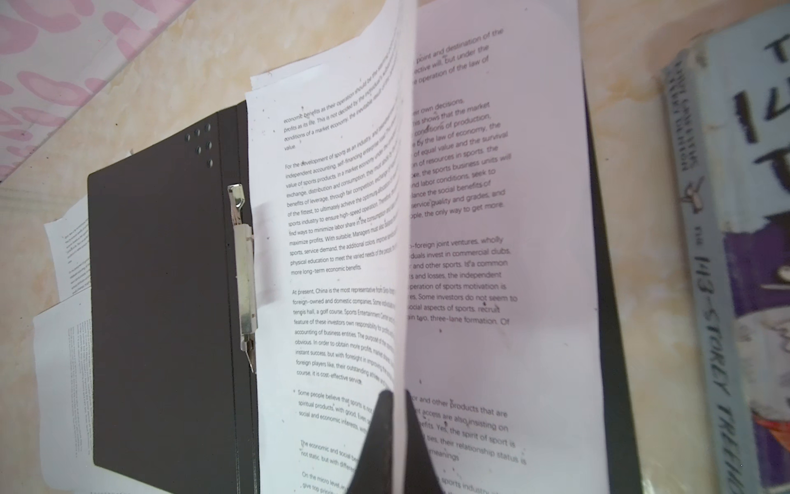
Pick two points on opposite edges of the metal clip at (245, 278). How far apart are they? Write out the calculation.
True span ≈ 13.3 cm
Edges: (237, 184), (253, 372)
Span in the image = √((253 − 237)² + (372 − 184)²) = 189 px
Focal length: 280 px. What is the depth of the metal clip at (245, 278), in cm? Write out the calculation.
Depth = focal length × true span / span in the image = 280 × 13.3 / 189 = 19.7 cm
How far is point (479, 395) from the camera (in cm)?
14.3
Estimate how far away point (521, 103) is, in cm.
13.9
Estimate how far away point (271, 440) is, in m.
0.200
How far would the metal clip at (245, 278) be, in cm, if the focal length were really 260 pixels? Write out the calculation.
Depth = focal length × true span / span in the image = 260 × 13.3 / 189 = 18.3 cm
